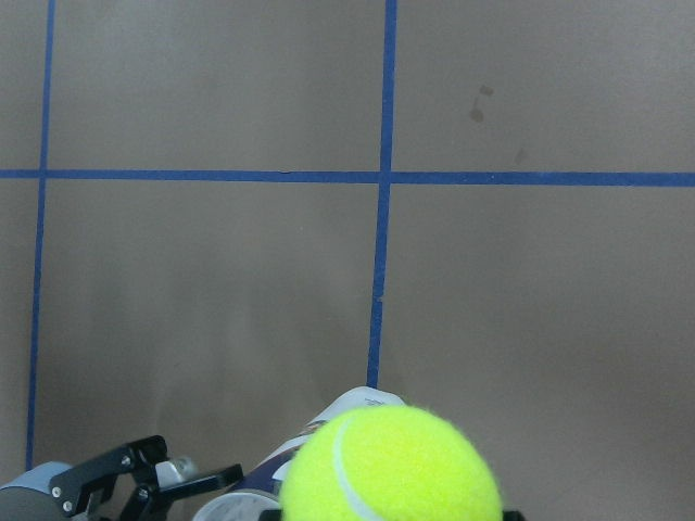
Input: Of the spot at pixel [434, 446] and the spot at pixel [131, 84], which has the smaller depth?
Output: The spot at pixel [434, 446].
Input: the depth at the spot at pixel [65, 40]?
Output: 551 millimeters.
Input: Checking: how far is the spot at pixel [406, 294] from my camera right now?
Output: 419 millimeters.
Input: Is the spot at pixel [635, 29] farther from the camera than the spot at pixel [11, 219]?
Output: No.
